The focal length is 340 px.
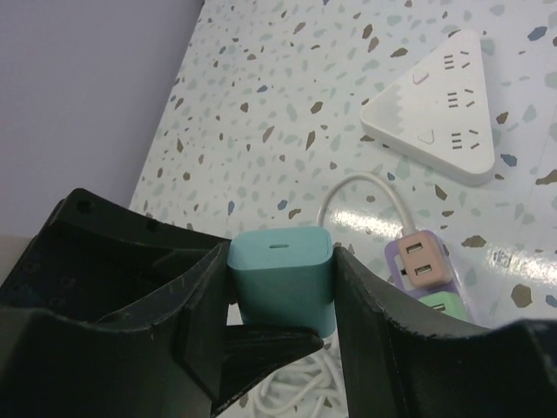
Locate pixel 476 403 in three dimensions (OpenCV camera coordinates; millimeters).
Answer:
(24, 24, 43)

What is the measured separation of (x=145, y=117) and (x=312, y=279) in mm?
654

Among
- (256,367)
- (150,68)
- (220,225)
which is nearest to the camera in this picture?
(256,367)

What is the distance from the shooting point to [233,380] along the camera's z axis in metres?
0.153

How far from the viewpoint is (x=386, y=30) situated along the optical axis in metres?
0.414

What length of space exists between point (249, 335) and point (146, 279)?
7.3cm

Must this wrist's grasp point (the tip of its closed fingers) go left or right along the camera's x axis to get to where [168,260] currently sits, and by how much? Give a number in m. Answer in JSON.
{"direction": "left", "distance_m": 0.055}

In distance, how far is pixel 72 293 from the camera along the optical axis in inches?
5.89

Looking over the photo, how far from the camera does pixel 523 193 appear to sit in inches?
11.73

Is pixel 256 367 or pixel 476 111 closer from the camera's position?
pixel 256 367

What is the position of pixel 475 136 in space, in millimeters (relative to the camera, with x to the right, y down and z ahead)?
(168, -69, 300)

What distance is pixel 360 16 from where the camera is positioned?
17.36 inches

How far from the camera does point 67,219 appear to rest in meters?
0.151

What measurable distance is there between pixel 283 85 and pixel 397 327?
0.473 metres

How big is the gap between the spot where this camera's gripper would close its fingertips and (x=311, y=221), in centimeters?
26.4

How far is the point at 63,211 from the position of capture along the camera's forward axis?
0.152m

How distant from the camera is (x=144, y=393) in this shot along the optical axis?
2.43 inches

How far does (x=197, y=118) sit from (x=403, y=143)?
1.233 feet

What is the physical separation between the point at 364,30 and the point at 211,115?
26.7 centimetres

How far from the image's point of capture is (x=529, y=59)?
0.320 m

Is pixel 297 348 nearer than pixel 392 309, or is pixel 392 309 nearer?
pixel 392 309

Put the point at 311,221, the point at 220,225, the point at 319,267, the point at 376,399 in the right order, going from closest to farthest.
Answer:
the point at 376,399 < the point at 319,267 < the point at 311,221 < the point at 220,225

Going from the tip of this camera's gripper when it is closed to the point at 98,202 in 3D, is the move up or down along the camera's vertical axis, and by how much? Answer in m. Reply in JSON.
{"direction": "up", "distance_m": 0.024}

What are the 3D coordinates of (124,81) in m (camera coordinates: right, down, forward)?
(-0.300, -0.246, 0.630)

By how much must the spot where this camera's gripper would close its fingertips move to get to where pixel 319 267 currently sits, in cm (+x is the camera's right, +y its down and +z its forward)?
(1.4, 0.2, -2.2)

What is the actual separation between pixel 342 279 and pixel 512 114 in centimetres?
29.9

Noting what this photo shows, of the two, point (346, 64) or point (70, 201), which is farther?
point (346, 64)
